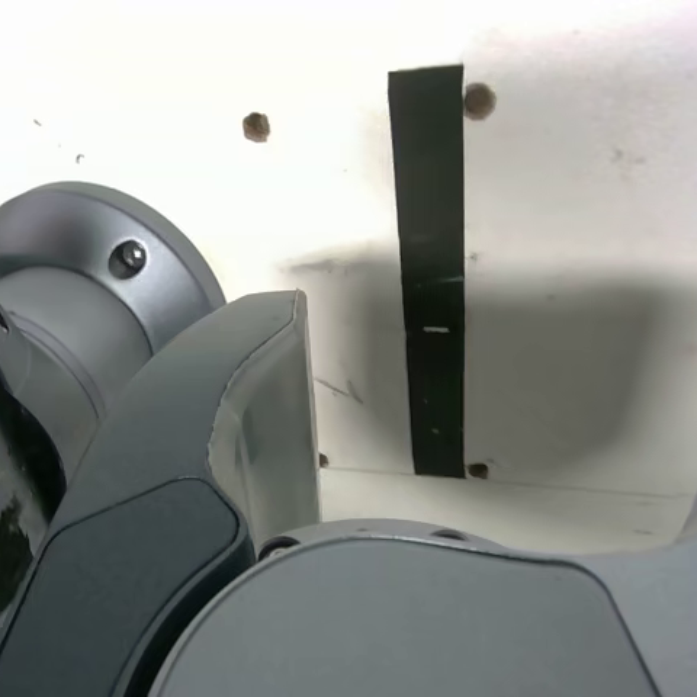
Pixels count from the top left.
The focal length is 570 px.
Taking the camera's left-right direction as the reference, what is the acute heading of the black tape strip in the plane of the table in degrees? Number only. 84
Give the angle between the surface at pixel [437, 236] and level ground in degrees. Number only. 0
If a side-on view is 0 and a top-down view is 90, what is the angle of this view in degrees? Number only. 56
